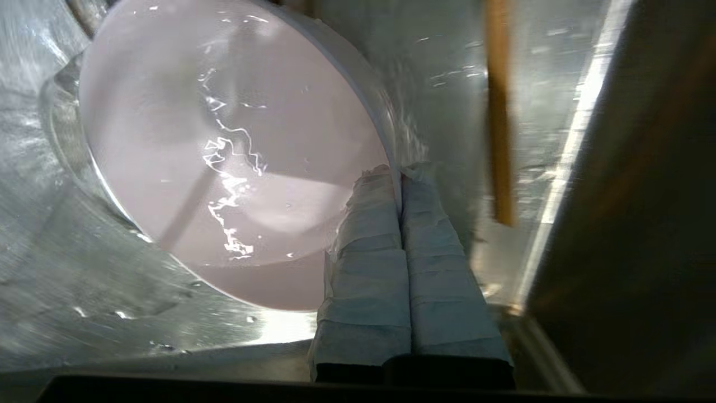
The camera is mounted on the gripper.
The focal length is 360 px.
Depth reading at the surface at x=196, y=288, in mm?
269mm.
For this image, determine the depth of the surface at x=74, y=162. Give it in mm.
215mm.
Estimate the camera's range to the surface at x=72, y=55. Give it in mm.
186mm.
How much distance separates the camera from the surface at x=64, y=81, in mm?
192mm.
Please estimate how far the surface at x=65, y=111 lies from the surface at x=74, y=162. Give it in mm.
32mm.
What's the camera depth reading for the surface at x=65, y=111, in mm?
199mm.
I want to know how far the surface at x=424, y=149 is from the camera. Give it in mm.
242mm.
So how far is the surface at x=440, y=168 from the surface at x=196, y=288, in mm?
200mm.
